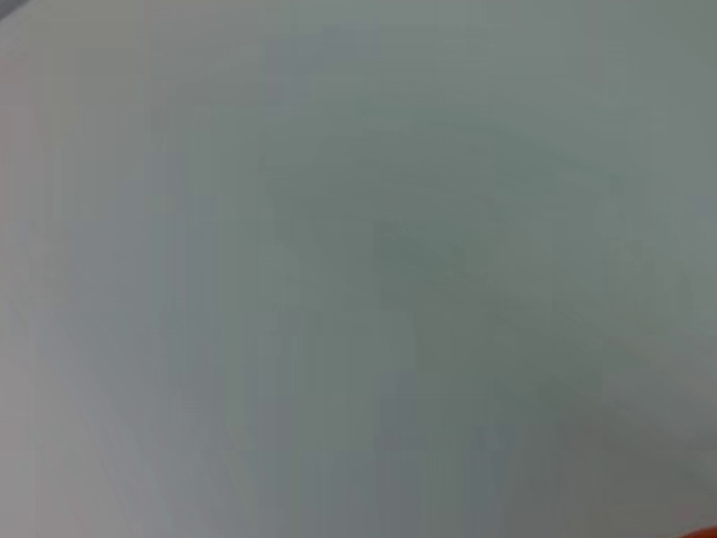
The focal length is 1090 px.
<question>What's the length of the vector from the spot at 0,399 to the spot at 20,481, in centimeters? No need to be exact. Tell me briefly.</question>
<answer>The distance separating the spot at 0,399 and the spot at 20,481 is roughly 3 cm.</answer>
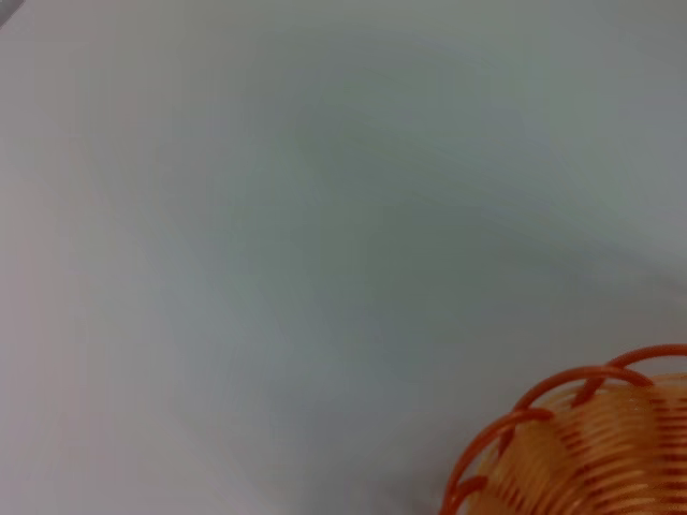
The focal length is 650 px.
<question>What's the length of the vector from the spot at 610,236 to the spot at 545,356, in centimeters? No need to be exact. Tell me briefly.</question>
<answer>The distance separating the spot at 610,236 and the spot at 545,356 is roughly 5 cm.</answer>
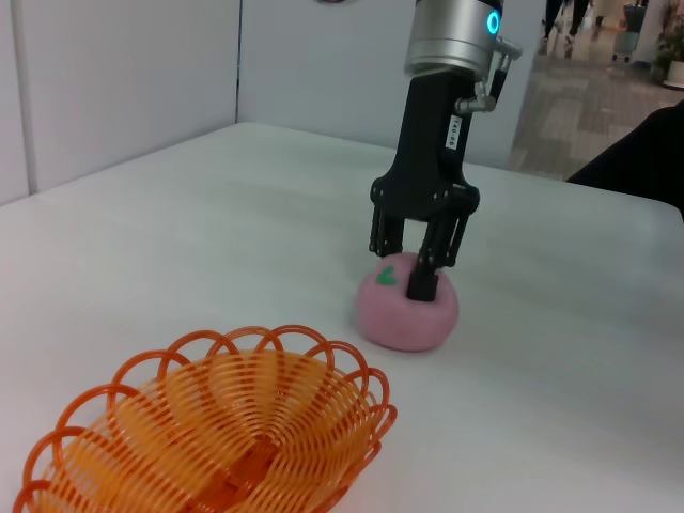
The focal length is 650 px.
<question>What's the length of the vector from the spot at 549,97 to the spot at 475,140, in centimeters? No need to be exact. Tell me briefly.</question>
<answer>The distance separating the spot at 549,97 and the spot at 475,140 is roughly 315 cm.</answer>
